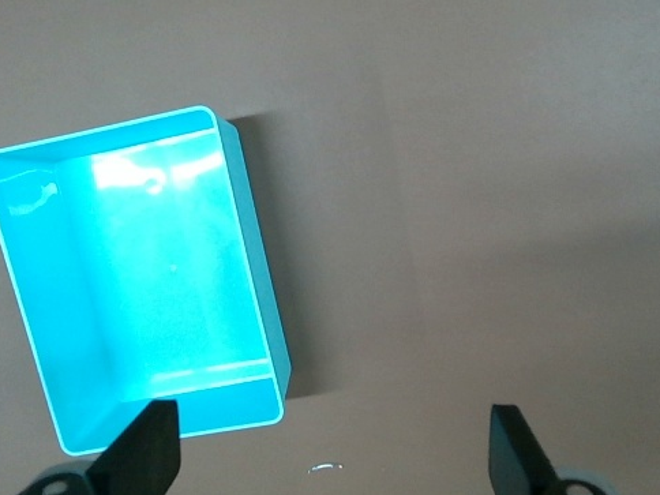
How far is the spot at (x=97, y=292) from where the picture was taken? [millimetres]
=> 658
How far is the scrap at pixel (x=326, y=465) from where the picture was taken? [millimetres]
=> 660
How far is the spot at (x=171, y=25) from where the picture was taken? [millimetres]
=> 592
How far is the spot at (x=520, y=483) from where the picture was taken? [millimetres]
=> 118
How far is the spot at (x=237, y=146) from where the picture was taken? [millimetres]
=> 588
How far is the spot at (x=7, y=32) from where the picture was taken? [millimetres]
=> 614
